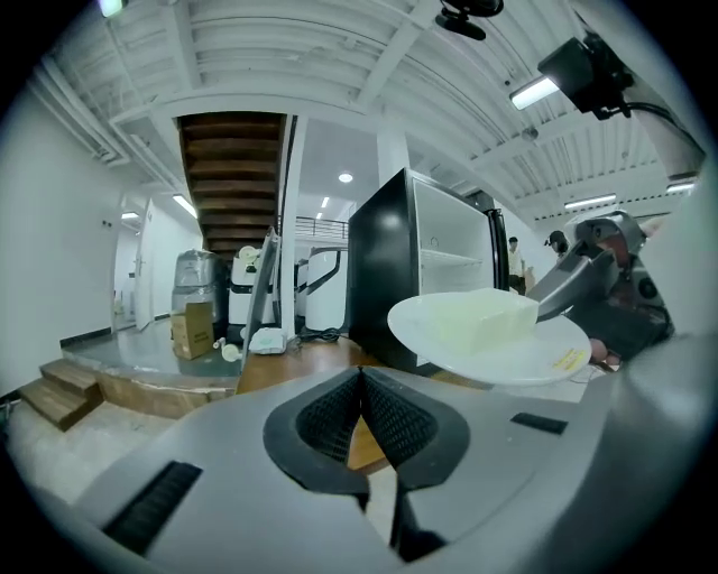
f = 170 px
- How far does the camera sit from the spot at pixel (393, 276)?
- 1.3 ft
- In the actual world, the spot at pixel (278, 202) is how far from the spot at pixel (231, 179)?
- 2.6 ft
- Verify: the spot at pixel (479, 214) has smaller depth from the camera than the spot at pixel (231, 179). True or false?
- true
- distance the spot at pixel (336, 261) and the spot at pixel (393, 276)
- 4.4 ft
